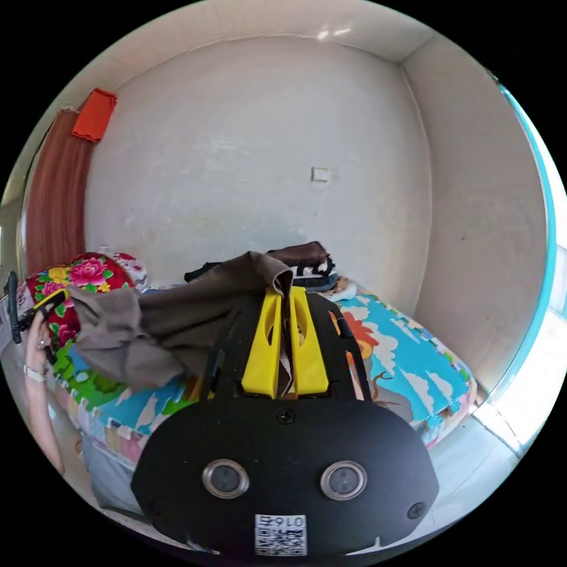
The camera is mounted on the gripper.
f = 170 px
1. How far is the point at (212, 241) located from the point at (373, 159)? (in feet)
roughly 5.3 ft
2. Estimate the true distance between the point at (182, 182) and the point at (322, 211). (in feet)
roughly 4.0 ft
3. Tell me how far into the scene the point at (212, 241) sits, measured from the camera. (in feet)
roughly 4.2 ft
